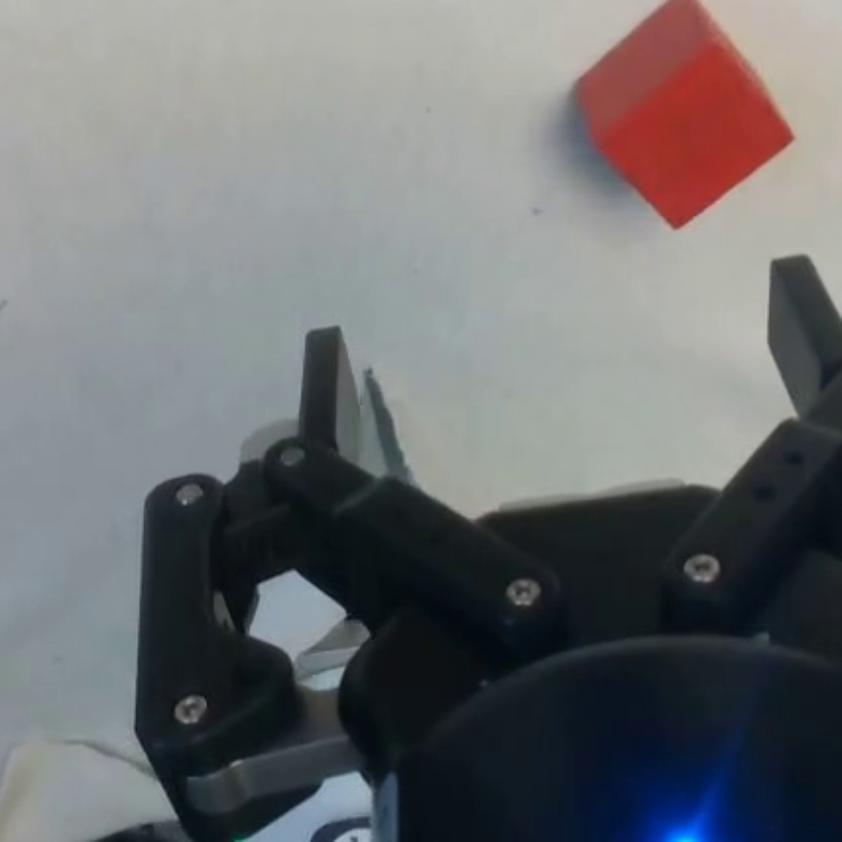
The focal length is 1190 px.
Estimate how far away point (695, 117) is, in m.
0.396
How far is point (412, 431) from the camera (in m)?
0.542
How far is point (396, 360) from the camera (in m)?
0.517
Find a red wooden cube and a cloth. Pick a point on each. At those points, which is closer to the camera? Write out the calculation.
Red wooden cube: at (685, 122), depth ≈ 39.7 cm
Cloth: at (73, 217), depth ≈ 47.0 cm
Depths: 39.7 < 47.0
Closer to the camera: red wooden cube
